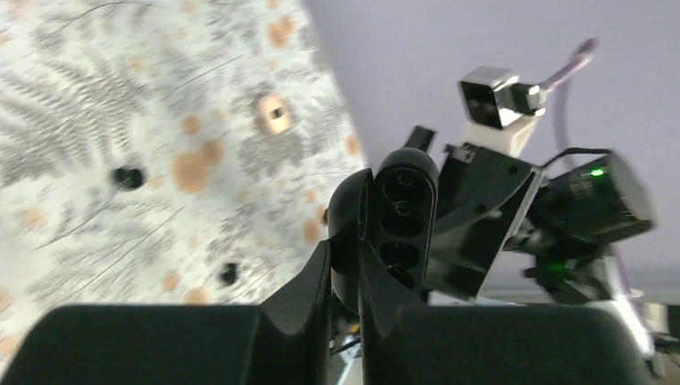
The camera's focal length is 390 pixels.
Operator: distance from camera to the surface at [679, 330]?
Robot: 77.7 cm
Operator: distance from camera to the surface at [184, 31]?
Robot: 45.6 cm
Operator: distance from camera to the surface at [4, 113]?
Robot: 30.5 cm
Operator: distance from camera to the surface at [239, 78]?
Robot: 51.8 cm
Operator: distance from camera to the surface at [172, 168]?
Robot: 41.8 cm
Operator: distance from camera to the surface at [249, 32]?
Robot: 54.7 cm
